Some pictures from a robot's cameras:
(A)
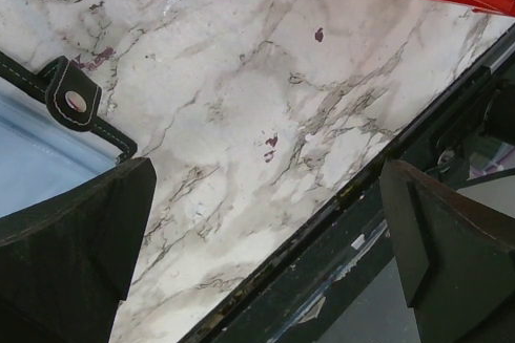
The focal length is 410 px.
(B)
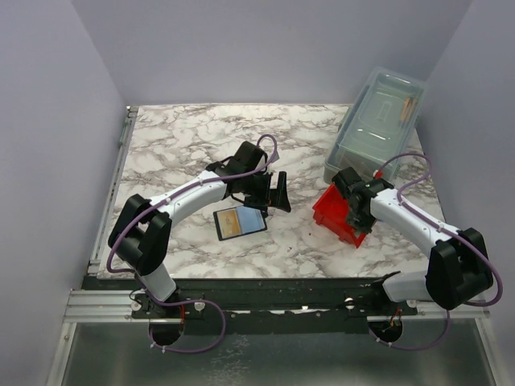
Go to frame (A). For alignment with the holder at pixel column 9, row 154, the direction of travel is left.
